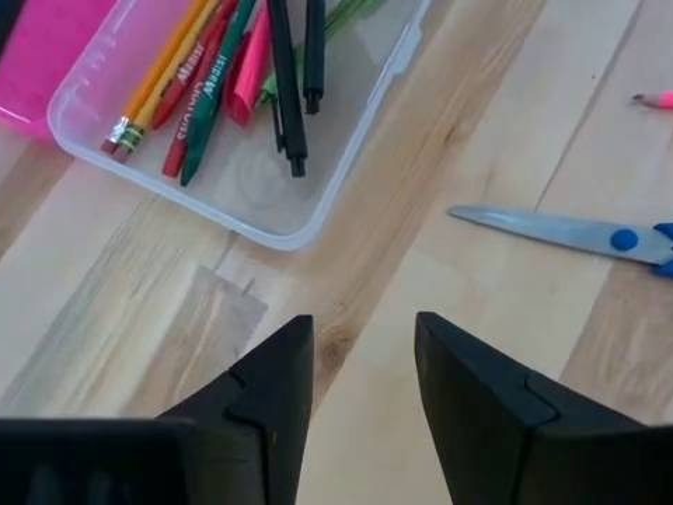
Suppose the black pen at [289, 133] leans over sideways onto the yellow pencil at [174, 42]. Which side of the black pen at [289, 133] should be propped, left or right, camera's view? Answer in JSON. Answer: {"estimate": "left"}
If the photo were rotated 90 degrees clockwise, which would be further right: the black pen at [289, 133] or the yellow pencil at [174, 42]? Answer in JSON. Answer: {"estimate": "the yellow pencil"}
If this picture were rotated 180 degrees, would the yellow pencil at [174, 42] end up to the left or right of the black pen at [289, 133]? Answer in JSON. Answer: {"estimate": "right"}
